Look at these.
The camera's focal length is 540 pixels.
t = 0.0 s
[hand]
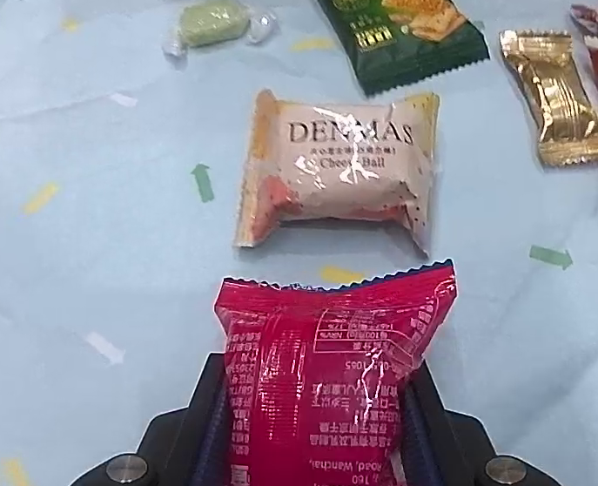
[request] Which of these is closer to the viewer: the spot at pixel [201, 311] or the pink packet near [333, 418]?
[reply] The pink packet near [333, 418].
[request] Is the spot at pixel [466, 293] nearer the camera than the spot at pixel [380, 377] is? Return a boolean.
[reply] False
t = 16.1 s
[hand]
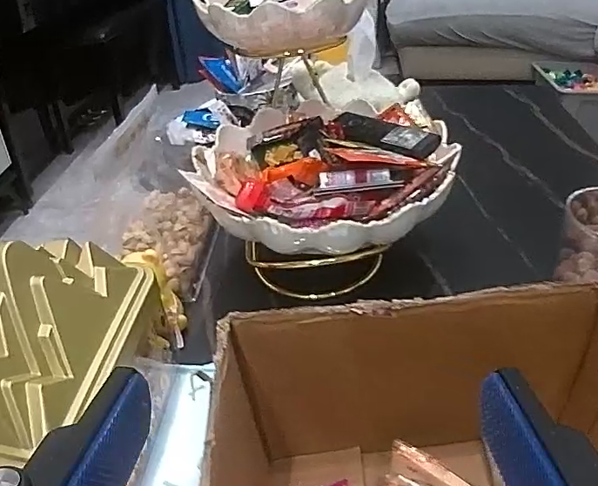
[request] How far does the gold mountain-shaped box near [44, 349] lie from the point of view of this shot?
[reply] 12.4 inches.
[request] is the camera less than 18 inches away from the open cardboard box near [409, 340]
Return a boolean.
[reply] True
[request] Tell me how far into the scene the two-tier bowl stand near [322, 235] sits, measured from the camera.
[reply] 17.8 inches.
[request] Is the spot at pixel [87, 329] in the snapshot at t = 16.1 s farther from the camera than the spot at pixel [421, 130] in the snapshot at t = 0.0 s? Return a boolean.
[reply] True
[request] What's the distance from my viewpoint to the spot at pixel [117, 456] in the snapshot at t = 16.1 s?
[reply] 3.7 inches.
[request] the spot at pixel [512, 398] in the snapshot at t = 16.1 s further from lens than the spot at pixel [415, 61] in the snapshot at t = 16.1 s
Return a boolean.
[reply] False
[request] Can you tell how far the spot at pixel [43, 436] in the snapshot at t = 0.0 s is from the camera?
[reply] 5.7 inches.
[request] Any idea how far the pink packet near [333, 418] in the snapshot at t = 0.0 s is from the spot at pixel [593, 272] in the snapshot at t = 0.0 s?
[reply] 4.0 inches.
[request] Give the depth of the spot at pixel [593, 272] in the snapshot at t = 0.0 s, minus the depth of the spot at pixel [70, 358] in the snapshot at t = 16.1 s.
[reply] -7.0 inches.
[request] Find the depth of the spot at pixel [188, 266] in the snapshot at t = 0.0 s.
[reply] 6.4 inches.
